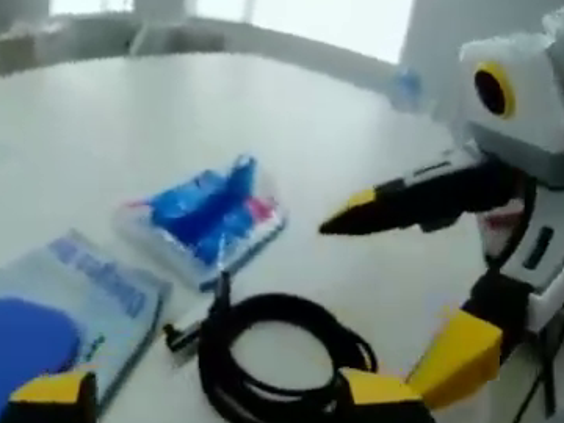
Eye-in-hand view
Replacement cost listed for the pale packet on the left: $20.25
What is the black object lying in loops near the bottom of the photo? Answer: A coiled cable
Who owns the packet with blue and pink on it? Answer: Can't tell from the photo
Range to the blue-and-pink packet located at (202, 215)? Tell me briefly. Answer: In camera coordinates, the blue-and-pink packet located at (202, 215) has a depth of 26.1 centimeters.
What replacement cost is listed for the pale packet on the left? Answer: $20.25
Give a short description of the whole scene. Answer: A white surface holds a coiled black cable, a blue-and-pink packet and a pale packet with a round blue part. A white, black and yellow robot arm reaches in from the right. The background is blurry, with bright light at the top.
